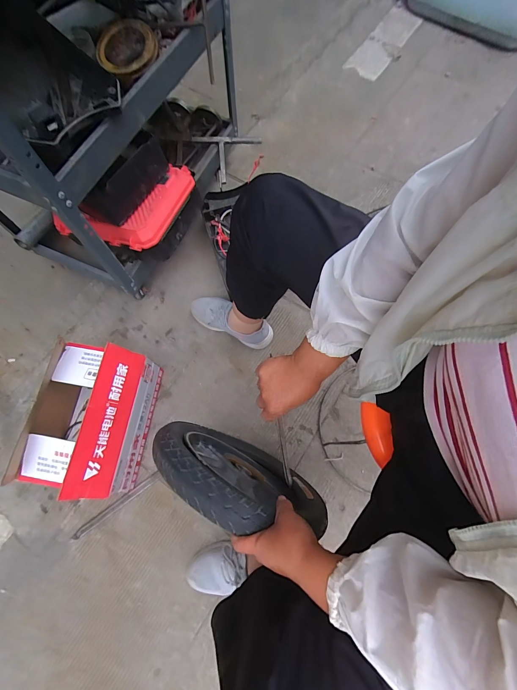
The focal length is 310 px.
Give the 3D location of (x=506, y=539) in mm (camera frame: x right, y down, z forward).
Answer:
(149, 117, 184)

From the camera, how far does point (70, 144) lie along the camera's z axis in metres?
0.554

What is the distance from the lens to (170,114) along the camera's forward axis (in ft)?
3.116

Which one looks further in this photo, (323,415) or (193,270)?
(193,270)

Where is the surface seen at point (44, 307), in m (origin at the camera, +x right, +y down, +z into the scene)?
(-0.660, -0.114, 0.939)

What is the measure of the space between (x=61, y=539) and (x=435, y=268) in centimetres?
95.2

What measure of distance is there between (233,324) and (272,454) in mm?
347

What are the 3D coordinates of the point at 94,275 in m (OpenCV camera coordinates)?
(-0.447, -0.189, 0.830)

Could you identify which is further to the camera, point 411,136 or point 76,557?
point 411,136

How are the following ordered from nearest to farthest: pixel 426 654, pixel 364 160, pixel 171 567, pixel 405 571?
1. pixel 426 654
2. pixel 405 571
3. pixel 171 567
4. pixel 364 160

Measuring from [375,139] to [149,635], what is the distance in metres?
1.646

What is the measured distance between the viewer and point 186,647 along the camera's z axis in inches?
26.08

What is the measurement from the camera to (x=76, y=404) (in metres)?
0.821

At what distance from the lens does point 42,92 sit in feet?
1.981

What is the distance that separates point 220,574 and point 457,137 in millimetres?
1597

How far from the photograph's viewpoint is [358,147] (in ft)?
3.730

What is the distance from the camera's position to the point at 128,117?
23.03 inches

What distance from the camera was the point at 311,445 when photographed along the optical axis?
781mm

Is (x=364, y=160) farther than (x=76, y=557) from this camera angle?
Yes

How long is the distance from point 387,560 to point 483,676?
0.325ft

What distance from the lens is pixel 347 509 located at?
736mm

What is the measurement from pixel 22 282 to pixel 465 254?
3.861 ft

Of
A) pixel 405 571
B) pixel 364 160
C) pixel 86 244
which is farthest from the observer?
pixel 364 160
